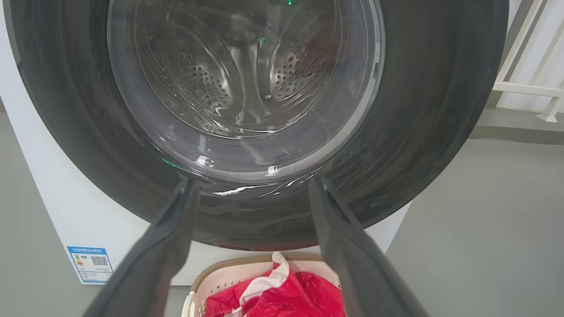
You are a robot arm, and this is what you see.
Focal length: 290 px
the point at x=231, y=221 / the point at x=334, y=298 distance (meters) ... 0.227
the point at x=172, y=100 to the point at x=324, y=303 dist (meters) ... 0.411
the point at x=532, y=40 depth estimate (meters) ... 1.321
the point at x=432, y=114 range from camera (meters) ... 0.322
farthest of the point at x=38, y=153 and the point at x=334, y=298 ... point at x=334, y=298
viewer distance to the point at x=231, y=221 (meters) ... 0.412
